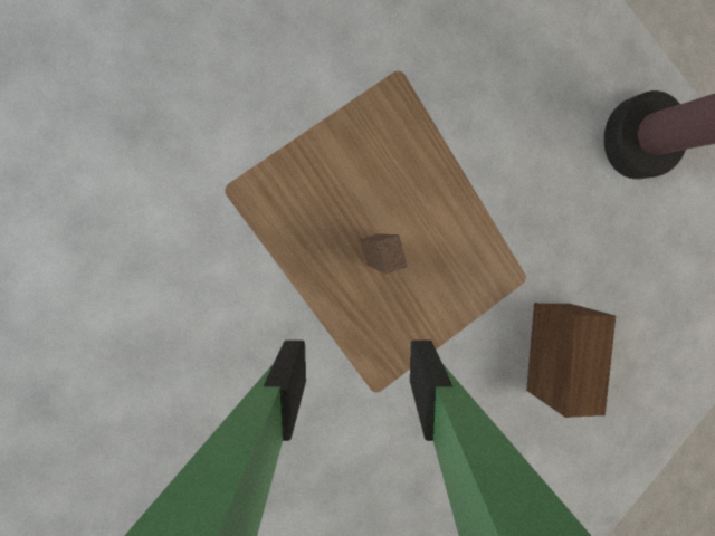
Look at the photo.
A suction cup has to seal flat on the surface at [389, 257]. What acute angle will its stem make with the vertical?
~0°.

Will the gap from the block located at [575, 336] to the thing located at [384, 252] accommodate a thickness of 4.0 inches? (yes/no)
Yes.

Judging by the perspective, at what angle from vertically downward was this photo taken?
~11°.

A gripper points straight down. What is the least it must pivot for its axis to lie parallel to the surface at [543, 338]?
~0°.

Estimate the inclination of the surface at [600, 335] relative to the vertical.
~90°.

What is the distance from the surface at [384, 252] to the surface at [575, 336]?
~8.2 inches.

